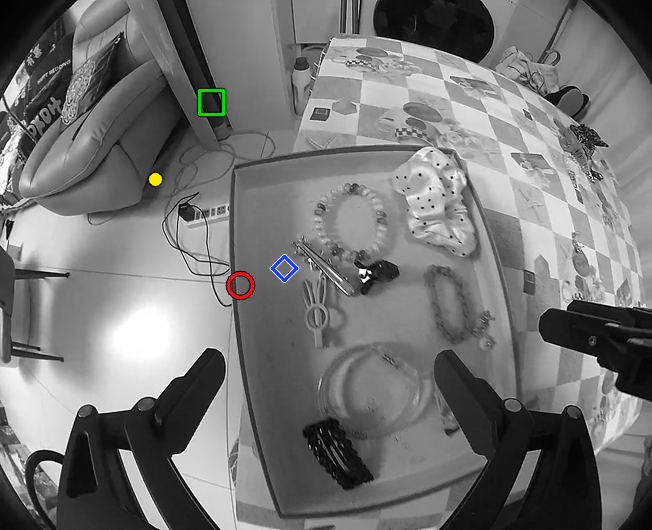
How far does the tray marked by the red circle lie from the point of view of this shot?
17.8 centimetres
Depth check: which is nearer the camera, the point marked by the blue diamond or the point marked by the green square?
the point marked by the blue diamond
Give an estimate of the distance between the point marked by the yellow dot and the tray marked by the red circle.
110.5 centimetres
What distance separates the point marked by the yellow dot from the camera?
87.9 centimetres
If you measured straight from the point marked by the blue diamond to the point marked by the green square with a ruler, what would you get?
92.6 centimetres
